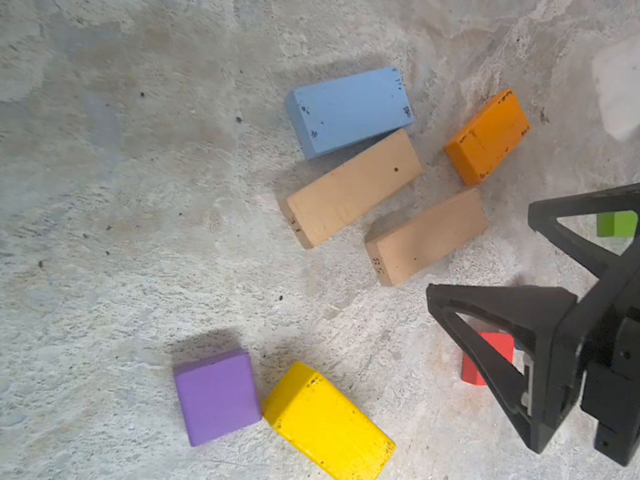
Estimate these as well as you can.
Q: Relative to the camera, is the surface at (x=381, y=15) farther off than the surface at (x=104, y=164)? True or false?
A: true
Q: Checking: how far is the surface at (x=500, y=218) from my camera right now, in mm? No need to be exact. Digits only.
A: 269
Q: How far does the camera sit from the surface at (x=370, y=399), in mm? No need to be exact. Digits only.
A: 231
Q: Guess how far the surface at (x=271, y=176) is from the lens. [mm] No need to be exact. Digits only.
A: 222
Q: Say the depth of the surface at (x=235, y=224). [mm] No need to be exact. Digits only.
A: 215
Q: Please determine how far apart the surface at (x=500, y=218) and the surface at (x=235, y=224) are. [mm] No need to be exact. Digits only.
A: 165
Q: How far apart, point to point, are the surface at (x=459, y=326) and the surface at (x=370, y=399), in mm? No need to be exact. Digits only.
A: 70
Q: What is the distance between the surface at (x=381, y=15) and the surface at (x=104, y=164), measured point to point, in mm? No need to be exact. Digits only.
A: 155
